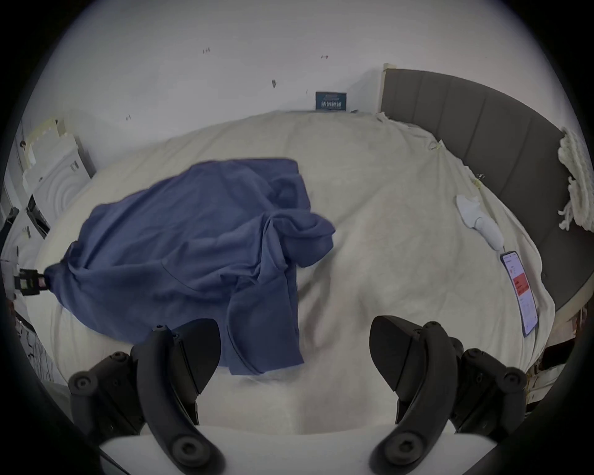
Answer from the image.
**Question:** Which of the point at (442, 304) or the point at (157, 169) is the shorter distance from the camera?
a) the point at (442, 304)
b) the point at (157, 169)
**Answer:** a) the point at (442, 304)

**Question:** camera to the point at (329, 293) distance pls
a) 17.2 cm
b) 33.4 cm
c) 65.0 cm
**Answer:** a) 17.2 cm

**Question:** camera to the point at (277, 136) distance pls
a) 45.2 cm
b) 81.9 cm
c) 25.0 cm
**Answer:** a) 45.2 cm

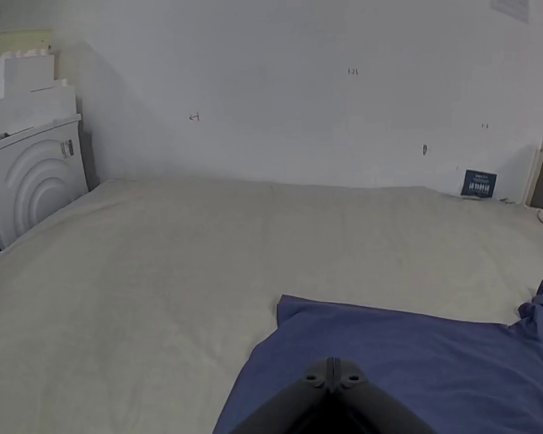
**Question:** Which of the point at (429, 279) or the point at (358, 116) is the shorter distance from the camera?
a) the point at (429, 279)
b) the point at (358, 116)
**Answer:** a) the point at (429, 279)

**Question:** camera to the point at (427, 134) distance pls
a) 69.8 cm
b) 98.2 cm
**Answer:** b) 98.2 cm

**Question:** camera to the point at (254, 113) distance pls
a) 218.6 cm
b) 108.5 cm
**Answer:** b) 108.5 cm

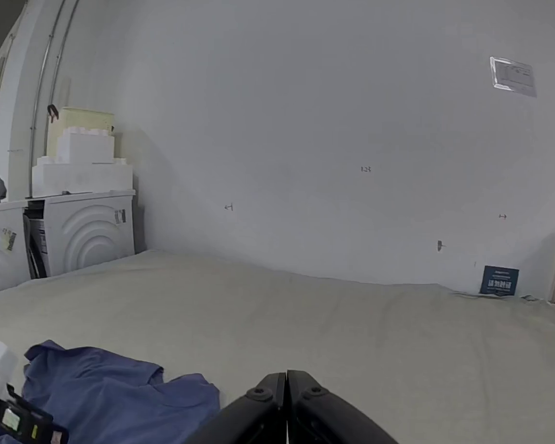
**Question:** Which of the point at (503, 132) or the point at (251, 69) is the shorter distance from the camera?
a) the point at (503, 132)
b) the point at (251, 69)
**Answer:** a) the point at (503, 132)

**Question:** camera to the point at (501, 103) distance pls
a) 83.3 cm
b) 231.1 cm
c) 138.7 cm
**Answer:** a) 83.3 cm

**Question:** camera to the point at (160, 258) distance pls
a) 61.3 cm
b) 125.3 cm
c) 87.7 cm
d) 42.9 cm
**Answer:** b) 125.3 cm

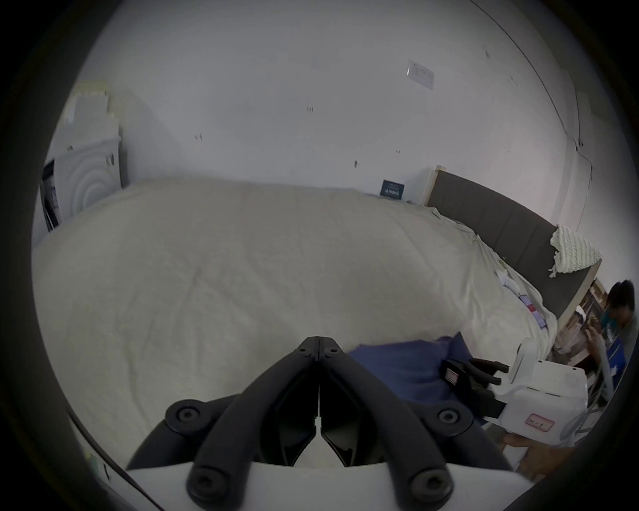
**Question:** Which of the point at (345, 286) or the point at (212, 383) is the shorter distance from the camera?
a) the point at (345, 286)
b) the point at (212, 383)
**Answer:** b) the point at (212, 383)

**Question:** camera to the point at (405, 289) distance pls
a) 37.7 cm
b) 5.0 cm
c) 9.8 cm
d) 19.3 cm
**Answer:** a) 37.7 cm

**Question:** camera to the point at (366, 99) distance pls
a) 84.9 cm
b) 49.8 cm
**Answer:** a) 84.9 cm

